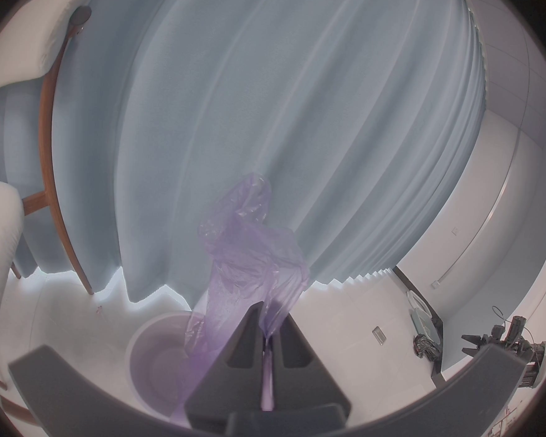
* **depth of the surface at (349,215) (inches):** 19.7
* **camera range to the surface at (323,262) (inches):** 28.8
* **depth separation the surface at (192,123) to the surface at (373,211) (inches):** 14.2
